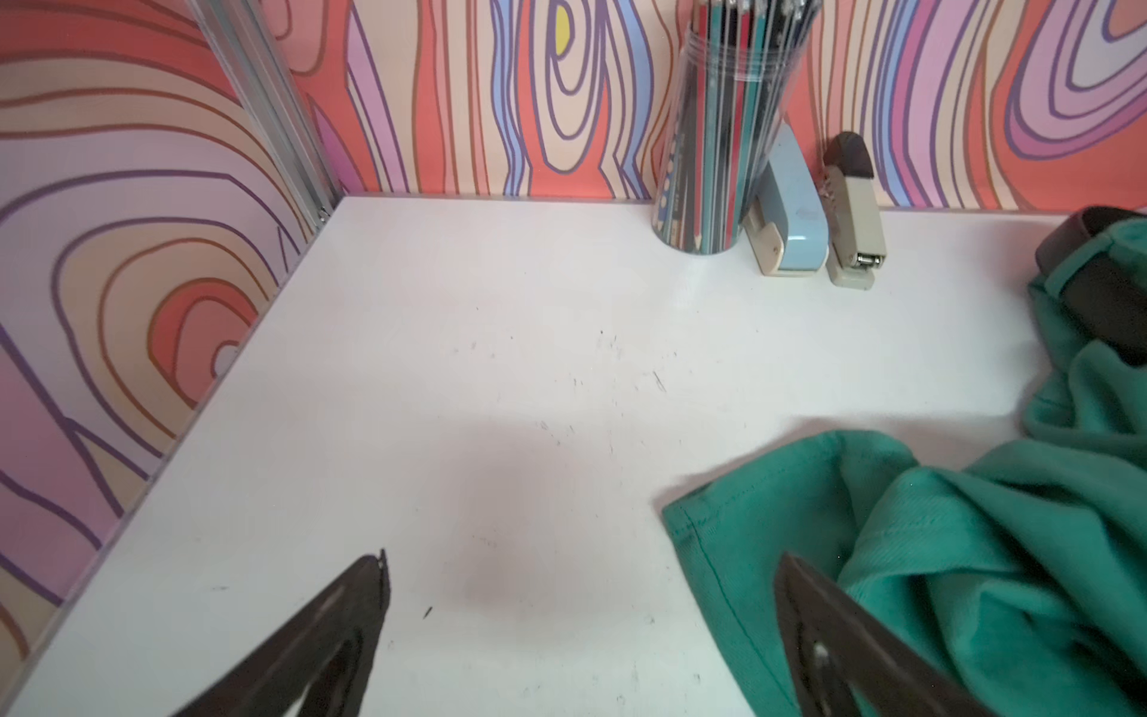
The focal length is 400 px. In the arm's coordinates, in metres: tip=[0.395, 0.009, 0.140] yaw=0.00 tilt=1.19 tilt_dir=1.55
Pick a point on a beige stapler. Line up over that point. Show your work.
Beige stapler: pixel (858, 252)
Spot straight below the gripper: (568, 656)
Gap right in the image ≈ 0.233 m
Gap up in the image ≈ 0.245 m
Image right, in the arm's axes = (cos(yaw), sin(yaw)) = (cos(0.00), sin(0.00)) = (1.000, 0.000)
Image up, in the arm's axes = (-sin(yaw), cos(yaw)) = (0.000, 1.000)
Move = gap right × image right + gap up × image up = 0.233 × (1.000, 0.000) + 0.245 × (0.000, 1.000) = (0.233, 0.245) m
Target = tip + move = (0.395, 0.009) + (0.233, 0.245) = (0.628, 0.254) m
Length of the move = √(0.233² + 0.245²) = 0.338 m
Lined up before the move (within 0.02 m)? 0.338 ≥ 0.02, so no
